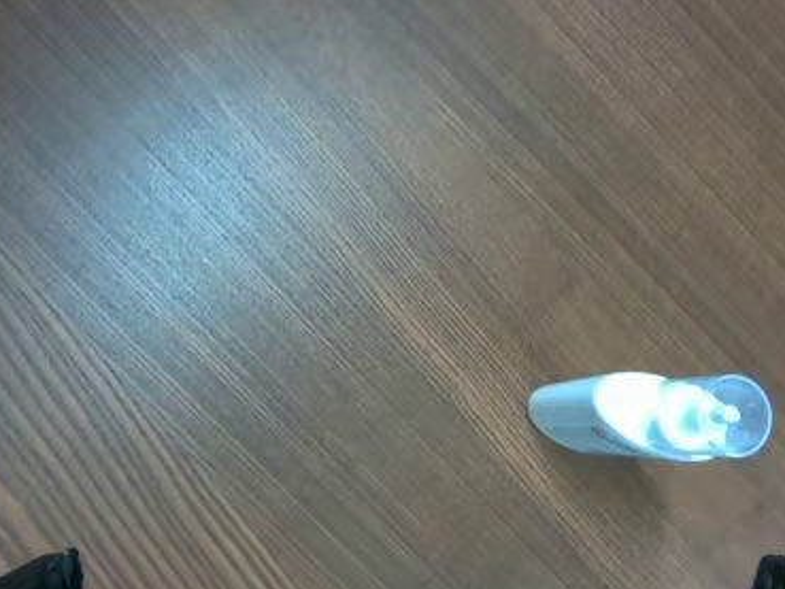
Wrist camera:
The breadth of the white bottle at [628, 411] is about 3.3 cm.
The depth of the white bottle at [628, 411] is 28.3 cm.
